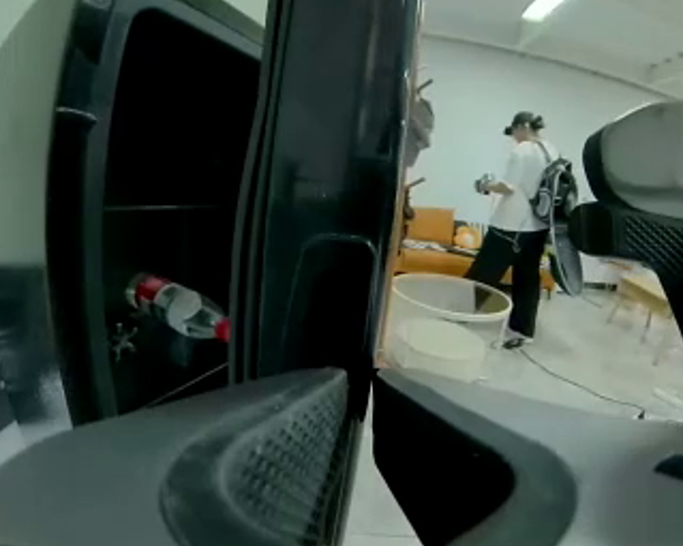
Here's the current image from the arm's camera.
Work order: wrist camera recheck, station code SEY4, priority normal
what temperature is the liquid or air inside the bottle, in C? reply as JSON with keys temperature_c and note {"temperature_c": null, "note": "can't tell temperature from a photo"}
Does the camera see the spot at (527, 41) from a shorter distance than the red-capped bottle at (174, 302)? no
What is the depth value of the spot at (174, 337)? It's roughly 19 in from the lens.
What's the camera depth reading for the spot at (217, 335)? About 17 in from the camera.
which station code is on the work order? SEY4
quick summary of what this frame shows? A gripper's view of a black compartment with a red-capped bottle in it, with a person in a white top and backpack standing in a room behind.
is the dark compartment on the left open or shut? open
